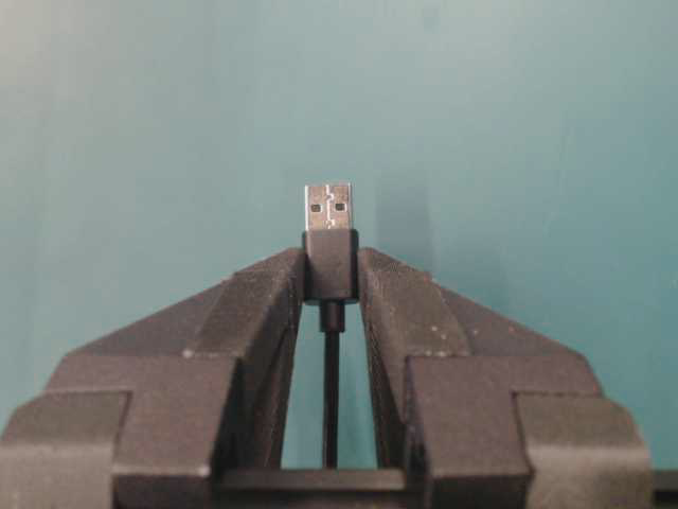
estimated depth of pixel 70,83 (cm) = 22.1
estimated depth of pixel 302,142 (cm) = 21.4
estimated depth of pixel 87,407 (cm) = 7.4
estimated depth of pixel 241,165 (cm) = 21.2
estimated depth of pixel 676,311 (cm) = 19.6
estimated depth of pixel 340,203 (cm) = 16.8
